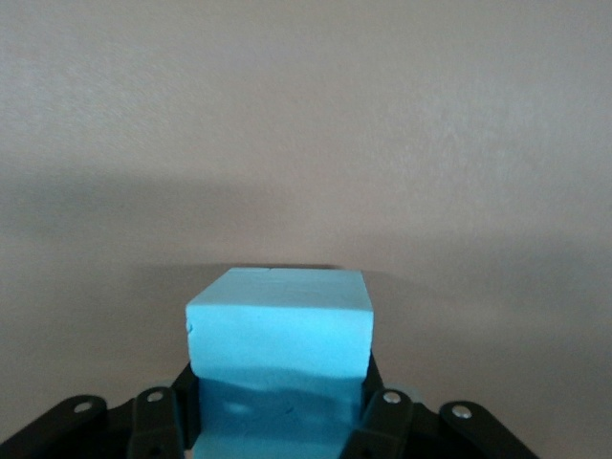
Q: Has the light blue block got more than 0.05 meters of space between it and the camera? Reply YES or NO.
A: YES
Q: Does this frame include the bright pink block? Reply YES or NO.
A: NO
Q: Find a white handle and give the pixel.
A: There isn't a white handle in this view.
